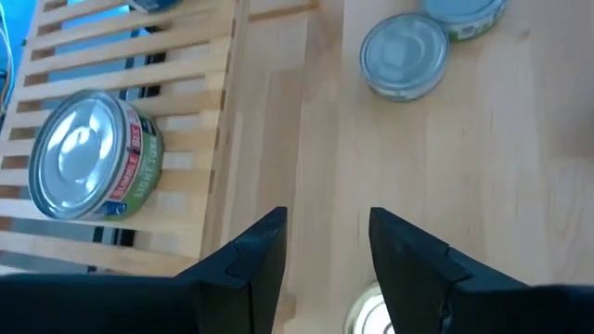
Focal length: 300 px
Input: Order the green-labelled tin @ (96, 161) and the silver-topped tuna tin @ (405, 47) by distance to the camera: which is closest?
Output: the green-labelled tin
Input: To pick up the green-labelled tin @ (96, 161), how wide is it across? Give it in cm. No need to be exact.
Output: 9 centimetres
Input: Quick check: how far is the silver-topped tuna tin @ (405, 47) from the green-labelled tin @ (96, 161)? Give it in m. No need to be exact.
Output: 0.29 metres
